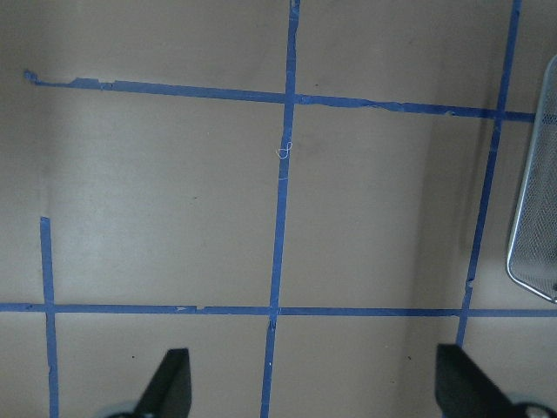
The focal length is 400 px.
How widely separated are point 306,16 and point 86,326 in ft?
1.326

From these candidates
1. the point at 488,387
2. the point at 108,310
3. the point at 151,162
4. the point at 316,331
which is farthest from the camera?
the point at 316,331

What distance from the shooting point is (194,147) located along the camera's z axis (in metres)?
0.415

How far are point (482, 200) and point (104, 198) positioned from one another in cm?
41.9

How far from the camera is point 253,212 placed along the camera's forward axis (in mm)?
437

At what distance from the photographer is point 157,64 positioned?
395mm

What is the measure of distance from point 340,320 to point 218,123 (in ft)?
0.872

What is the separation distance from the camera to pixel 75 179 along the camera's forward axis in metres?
0.408

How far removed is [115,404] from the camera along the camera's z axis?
465mm

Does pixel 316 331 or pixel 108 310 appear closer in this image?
pixel 108 310

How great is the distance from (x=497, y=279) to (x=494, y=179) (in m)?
0.124

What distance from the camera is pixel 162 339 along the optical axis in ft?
1.492

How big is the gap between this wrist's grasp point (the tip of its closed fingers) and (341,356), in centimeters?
35.3

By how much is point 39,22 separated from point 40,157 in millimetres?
127

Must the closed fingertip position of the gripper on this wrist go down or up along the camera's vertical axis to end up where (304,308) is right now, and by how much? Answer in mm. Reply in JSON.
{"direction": "down", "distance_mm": 59}

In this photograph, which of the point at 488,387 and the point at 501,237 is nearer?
the point at 488,387

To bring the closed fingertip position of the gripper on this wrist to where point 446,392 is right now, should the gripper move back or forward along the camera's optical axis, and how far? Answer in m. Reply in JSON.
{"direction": "back", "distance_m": 0.023}

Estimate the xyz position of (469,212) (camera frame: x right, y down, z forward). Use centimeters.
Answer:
(21.6, 0.7, 46.7)

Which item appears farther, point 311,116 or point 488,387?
point 311,116

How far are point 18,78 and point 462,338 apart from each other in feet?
1.866

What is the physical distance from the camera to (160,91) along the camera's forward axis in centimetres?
40.0

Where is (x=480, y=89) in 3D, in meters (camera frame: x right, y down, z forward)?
(0.215, -0.128, 0.438)

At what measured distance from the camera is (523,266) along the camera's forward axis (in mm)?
459

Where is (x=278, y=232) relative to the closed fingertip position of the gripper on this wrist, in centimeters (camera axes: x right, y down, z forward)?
(-1.7, -3.1, 28.5)

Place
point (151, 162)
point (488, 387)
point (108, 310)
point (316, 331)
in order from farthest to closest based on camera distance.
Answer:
point (316, 331)
point (108, 310)
point (151, 162)
point (488, 387)

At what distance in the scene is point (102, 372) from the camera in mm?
455

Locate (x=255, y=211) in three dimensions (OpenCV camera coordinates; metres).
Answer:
(-0.031, 0.005, 0.437)
